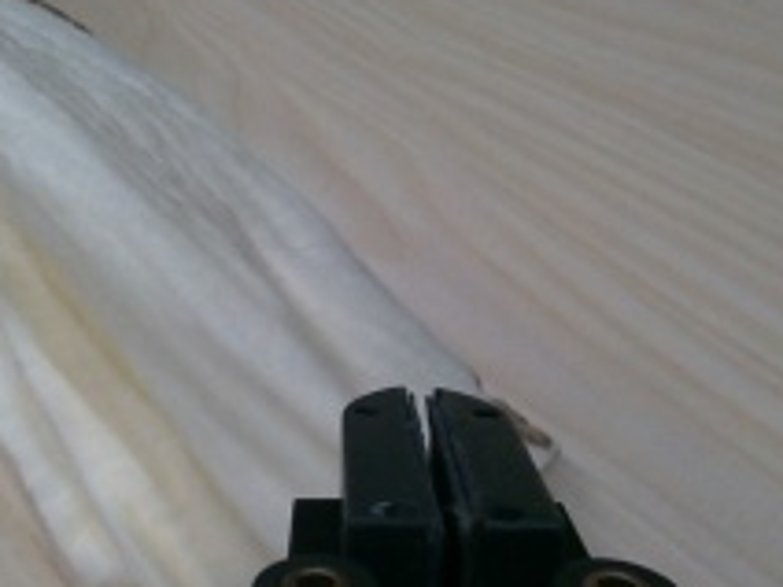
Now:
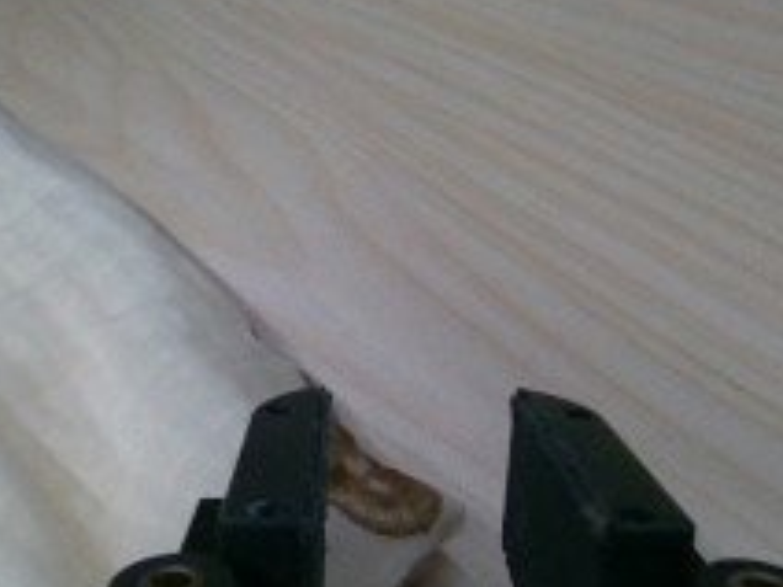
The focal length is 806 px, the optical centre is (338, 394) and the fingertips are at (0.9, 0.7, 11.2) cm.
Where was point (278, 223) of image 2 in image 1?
[382, 219]
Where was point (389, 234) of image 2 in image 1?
[479, 233]
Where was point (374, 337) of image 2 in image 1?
[469, 317]
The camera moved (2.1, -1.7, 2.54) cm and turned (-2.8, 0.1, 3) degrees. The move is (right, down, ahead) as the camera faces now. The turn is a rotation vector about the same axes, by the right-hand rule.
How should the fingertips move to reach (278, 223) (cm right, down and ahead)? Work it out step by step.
Same point in image 1: (382, 219)
Lens distortion: small
Without the rotation = (382, 219) rotated by (2.8, -0.1, -3) degrees = (371, 175)
Parallax in x = 371 - 278 = 93 px
Pixels from centre = 371 - 338 = 33 px
Depth = (focal length * move right - pixels from centre * move ahead) / parallax = (806 * 2.1 - 33 * 2.54) / 93 = (1692.6 - 83.82) / 93 = 1608.78 / 93 = 17.3 cm
Right of the camera = (x - centre x) * depth / focal length = (278 - 338) * 17.3 / 806 = -1.3 cm
Down from the camera = (y - centre y) * depth / focal length = (223 - 394) * 17.3 / 806 = -3.7 cm
From the fingertips = (right, down, depth) - fingertips = (-1.3, -3.7, 17.3) - (0.9, 0.7, 11.2) = (-2.2, -4.4, 6.1) cm
Would the fingertips close on that exact spot? no
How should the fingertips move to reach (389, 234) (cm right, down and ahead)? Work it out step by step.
Same point in image 1: (479, 233)
Lens distortion: small
Without the rotation = (479, 233) rotated by (2.8, -0.1, -3) degrees = (469, 184)
Parallax in x = 469 - 389 = 80 px
Pixels from centre = 469 - 338 = 131 px
Depth = (focal length * move right - pixels from centre * move ahead) / parallax = (806 * 2.1 - 131 * 2.54) / 80 = (1692.6 - 332.74) / 80 = 1359.86 / 80 = 17.0 cm
Right of the camera = (x - centre x) * depth / focal length = (389 - 338) * 17.0 / 806 = 1.1 cm
Down from the camera = (y - centre y) * depth / focal length = (234 - 394) * 17.0 / 806 = -3.4 cm
From the fingertips = (right, down, depth) - fingertips = (1.1, -3.4, 17.0) - (0.9, 0.7, 11.2) = (0.2, -4.1, 5.8) cm
Would the fingertips close on that exact spot? no
